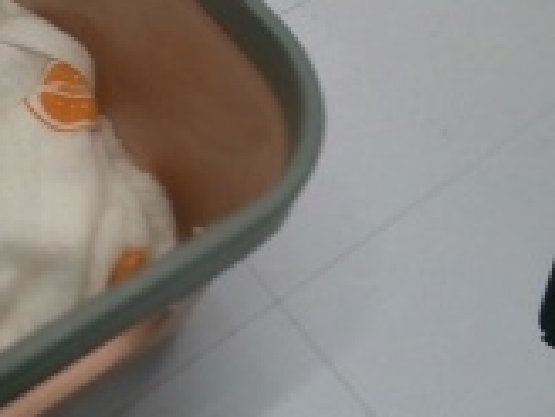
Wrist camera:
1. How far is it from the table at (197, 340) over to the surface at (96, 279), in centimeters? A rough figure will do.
5
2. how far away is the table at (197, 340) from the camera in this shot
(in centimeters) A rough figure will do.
21
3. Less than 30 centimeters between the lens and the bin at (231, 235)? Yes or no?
yes
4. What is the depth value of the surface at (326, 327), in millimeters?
229
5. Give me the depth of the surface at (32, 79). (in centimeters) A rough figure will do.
20
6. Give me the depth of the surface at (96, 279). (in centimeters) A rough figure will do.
18
